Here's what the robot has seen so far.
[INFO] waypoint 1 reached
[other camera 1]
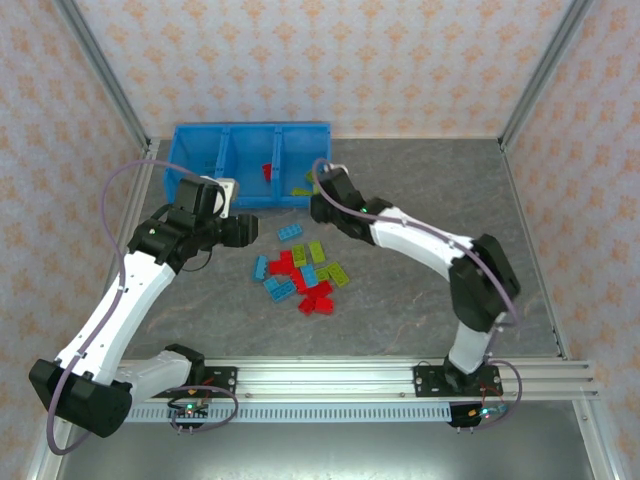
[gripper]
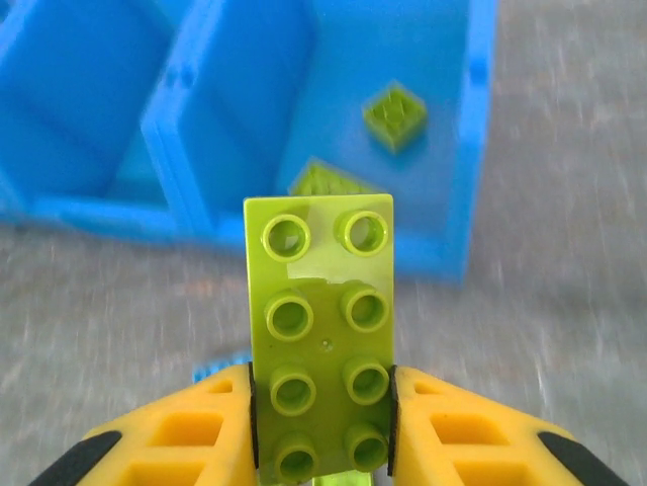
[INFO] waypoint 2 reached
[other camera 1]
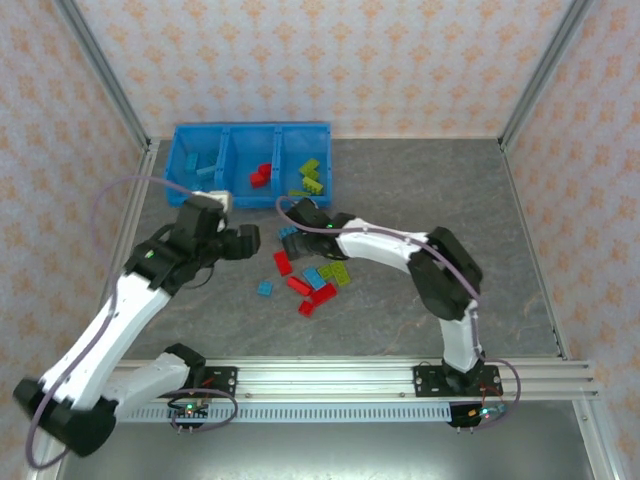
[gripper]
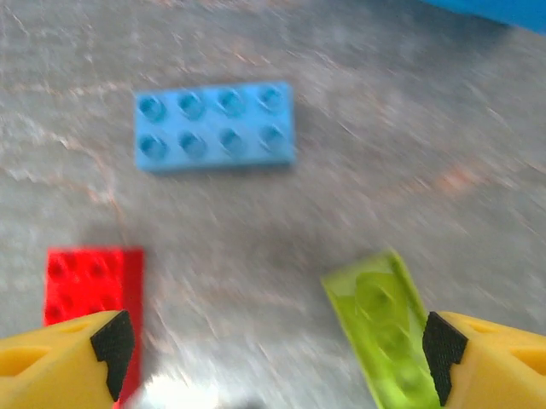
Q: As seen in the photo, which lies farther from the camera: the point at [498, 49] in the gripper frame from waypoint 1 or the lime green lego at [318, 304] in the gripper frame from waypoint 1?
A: The point at [498, 49] in the gripper frame from waypoint 1
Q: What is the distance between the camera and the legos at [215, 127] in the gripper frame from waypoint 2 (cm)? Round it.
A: 13 cm
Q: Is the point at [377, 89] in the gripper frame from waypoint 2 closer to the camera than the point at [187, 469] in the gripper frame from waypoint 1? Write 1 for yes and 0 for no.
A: 0
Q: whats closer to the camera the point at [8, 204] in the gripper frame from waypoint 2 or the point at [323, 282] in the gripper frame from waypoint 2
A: The point at [323, 282] in the gripper frame from waypoint 2
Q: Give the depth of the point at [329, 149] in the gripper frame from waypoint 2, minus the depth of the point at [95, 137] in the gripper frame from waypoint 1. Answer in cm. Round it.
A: -17 cm
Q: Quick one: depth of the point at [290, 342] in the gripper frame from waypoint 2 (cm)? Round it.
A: 14 cm
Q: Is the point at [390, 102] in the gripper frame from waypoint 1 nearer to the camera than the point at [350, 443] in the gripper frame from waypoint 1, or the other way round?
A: The point at [350, 443] in the gripper frame from waypoint 1
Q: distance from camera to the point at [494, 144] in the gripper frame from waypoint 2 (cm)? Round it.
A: 15 cm
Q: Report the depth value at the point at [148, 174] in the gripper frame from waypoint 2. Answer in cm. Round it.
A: 15 cm
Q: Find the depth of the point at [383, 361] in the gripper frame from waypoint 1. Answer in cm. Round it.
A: 9 cm
